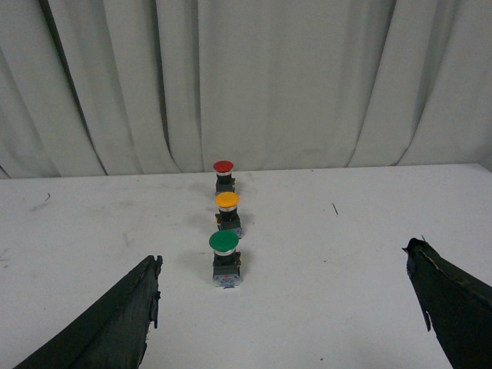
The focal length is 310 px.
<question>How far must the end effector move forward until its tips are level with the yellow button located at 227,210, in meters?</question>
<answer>0.318 m ahead.</answer>
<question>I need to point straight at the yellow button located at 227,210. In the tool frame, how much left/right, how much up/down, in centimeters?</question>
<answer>Shift 3.9 cm left and 19.7 cm down.</answer>
